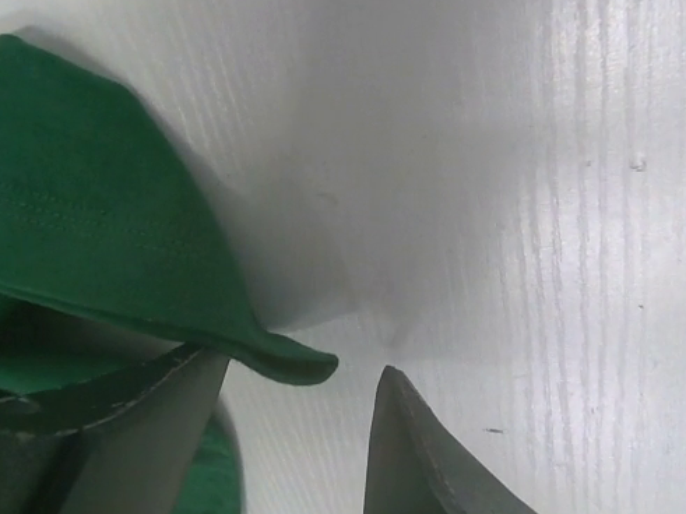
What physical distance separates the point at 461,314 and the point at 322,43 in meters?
0.094

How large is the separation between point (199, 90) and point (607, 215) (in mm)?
124

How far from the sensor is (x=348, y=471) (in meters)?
0.211

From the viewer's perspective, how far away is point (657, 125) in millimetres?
150

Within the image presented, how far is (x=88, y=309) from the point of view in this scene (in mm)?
136

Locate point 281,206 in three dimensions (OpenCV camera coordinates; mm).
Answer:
(-18, -15, 171)

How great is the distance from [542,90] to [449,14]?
3.2 centimetres

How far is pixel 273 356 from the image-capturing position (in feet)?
0.537

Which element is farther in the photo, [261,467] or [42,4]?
[261,467]

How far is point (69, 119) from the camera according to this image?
0.148 metres

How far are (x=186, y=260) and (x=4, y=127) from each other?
5.8 centimetres

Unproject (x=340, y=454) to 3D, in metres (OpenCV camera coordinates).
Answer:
(0.000, 0.077, 0.209)

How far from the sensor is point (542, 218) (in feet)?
0.541

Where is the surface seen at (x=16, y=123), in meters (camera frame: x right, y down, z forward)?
(-0.086, -0.035, 0.144)

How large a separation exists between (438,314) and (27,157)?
12.9 centimetres

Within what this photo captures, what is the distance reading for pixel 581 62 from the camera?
146mm

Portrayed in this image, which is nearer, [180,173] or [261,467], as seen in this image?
[180,173]

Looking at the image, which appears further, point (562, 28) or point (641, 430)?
point (641, 430)

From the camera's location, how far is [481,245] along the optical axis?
0.170 metres

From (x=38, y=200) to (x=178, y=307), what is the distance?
45mm

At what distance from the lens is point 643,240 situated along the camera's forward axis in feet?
0.539
